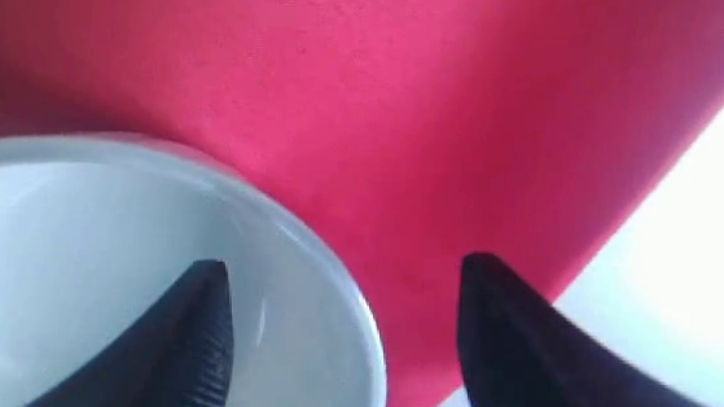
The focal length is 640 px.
### Does the ray from the fingers go within 5 centimetres of the bowl @ (52,270)? Write 1 for yes and 0 for no.
0

### The bowl @ (52,270): still ahead of the fingertips after they advance 10 centimetres in the direction they face? Write 1 for yes and 0 for no.
0

